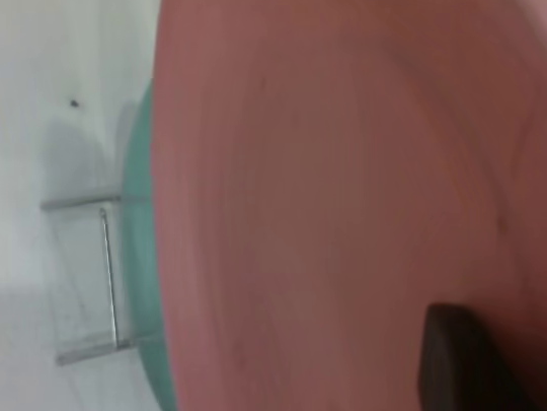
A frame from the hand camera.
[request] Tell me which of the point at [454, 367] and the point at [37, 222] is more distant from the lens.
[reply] point at [37, 222]
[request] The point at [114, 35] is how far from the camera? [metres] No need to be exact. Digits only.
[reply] 0.38
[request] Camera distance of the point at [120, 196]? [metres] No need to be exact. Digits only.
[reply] 0.36
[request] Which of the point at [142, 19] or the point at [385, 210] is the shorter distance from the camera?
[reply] point at [385, 210]
